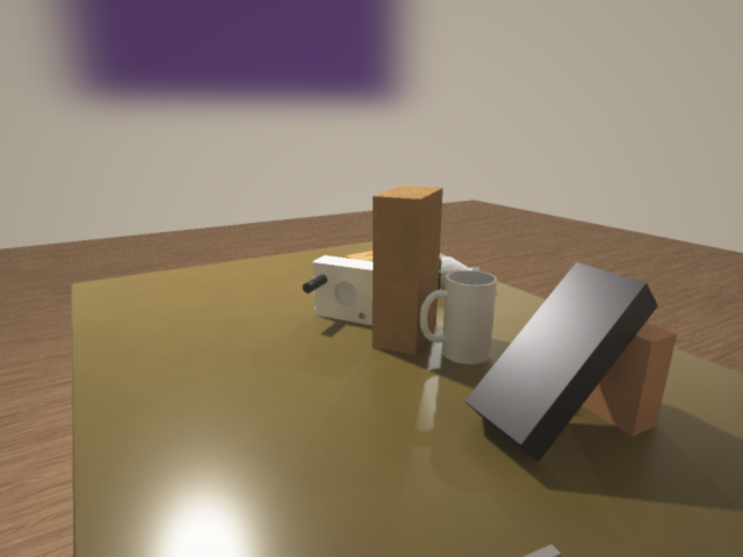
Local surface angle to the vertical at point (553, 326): 47°
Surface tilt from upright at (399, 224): 0°
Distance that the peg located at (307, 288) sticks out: 4.9 cm
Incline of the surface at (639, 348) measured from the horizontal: 90°
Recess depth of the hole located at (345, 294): 1.2 cm
